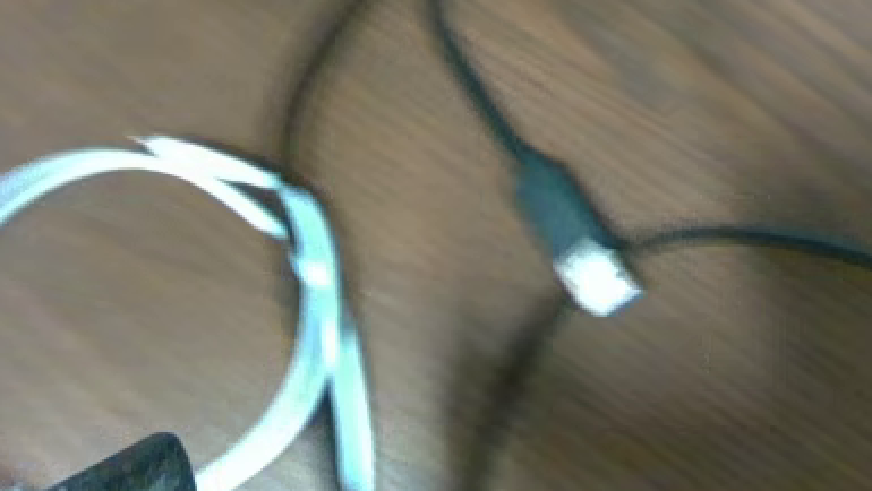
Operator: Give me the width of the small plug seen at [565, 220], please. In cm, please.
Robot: The true width of the small plug seen at [565, 220] is 1.7 centimetres.
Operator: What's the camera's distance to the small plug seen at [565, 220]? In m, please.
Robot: Along the camera's viewing axis, the small plug seen at [565, 220] is 0.181 metres out.
